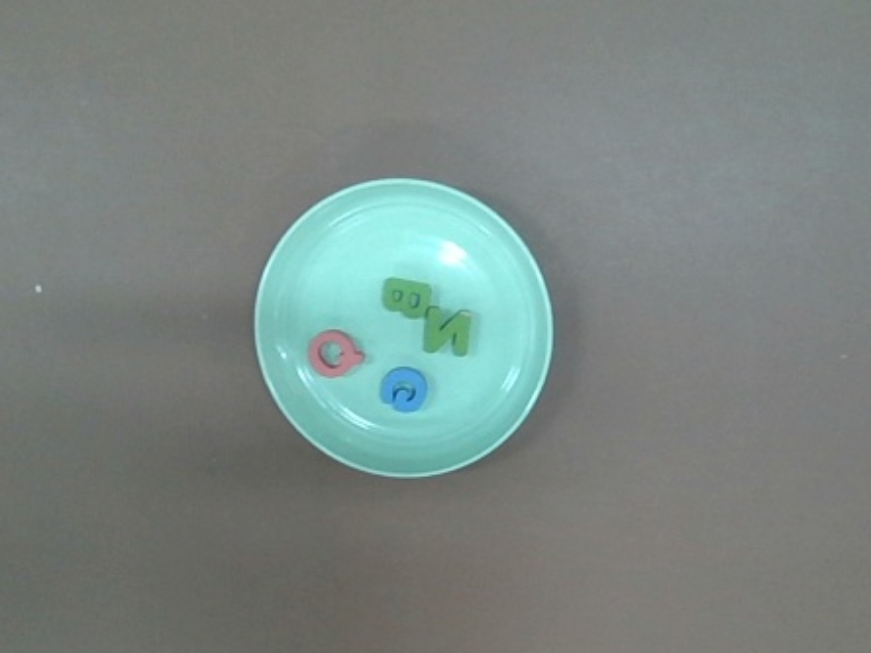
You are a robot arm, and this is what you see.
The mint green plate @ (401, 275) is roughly 19.7 centimetres across.
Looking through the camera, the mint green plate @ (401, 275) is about 51.5 centimetres away.
